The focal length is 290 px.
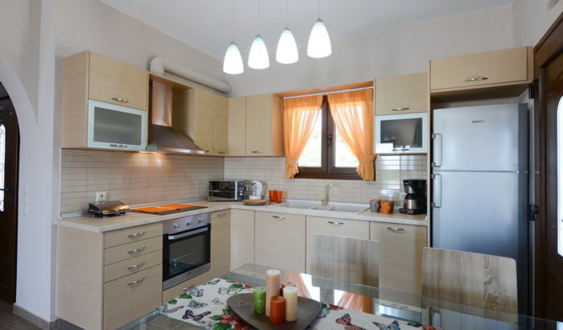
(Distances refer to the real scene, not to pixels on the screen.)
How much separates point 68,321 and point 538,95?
3675 millimetres

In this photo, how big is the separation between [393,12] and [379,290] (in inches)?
99.3

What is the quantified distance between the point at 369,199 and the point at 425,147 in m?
0.83

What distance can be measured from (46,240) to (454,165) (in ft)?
10.5

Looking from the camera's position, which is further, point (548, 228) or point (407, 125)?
point (407, 125)

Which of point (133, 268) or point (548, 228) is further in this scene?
point (133, 268)

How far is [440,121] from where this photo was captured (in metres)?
2.26

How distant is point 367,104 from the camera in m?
3.11

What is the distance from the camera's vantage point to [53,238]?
2225mm

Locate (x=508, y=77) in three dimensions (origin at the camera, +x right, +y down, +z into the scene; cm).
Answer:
(161, -62, 205)

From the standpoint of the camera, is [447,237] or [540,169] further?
[447,237]

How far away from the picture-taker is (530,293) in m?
2.01

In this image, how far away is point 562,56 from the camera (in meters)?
1.56

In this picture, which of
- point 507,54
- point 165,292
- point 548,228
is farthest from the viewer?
point 165,292

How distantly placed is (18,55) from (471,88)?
3.45 metres

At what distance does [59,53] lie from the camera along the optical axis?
89.5 inches

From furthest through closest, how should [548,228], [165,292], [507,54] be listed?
[165,292] > [507,54] > [548,228]

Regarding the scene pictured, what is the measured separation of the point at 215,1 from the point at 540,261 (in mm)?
3153

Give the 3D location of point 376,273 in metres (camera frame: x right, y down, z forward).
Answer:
(0.53, 0.61, 1.62)

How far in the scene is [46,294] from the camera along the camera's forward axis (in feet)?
7.36

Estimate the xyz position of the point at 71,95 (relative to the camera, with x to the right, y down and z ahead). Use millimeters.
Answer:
(-1619, -536, 2225)

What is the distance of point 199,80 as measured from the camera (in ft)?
11.5

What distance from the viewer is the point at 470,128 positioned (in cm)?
215
